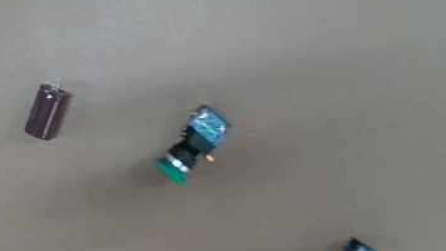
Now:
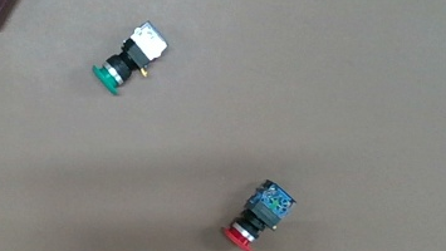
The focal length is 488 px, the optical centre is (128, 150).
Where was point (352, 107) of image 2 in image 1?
[433, 150]
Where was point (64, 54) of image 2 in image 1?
[123, 149]
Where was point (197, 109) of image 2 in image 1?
[269, 180]
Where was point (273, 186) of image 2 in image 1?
[361, 247]
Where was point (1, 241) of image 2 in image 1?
out of view
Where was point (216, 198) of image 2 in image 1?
out of view
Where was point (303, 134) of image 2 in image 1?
[384, 186]
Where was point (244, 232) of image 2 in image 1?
out of view
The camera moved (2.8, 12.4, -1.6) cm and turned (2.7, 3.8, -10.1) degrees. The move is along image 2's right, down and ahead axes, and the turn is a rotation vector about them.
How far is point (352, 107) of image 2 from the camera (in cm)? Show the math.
In image 1: (433, 150)
Lens distortion: small
Corrected for the turn = (433, 150) rotated by (-2.7, -3.8, 10.1) degrees = (384, 221)
Disparity in y = 221 − 107 = 114 px
Pixels from centre = 221 − 150 = 71 px
Depth = (focal length × move down − pixels from centre × move ahead) / disparity = (488 × 12.4 − 71 × (-1.6)) / 114 = (6051.2 − (-113.6)) / 114 = 6164.8 / 114 = 54.1 cm
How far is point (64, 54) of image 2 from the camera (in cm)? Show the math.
In image 1: (123, 149)
Lens distortion: small
Corrected for the turn = (123, 149) rotated by (-2.7, -3.8, 10.1) degrees = (89, 168)
Disparity in y = 168 − 54 = 114 px
Pixels from centre = 168 − 150 = 18 px
Depth = (focal length × move down − pixels from centre × move ahead) / disparity = (488 × 12.4 − 18 × (-1.6)) / 114 = (6051.2 − (-28.8)) / 114 = 6080 / 114 = 53.3 cm
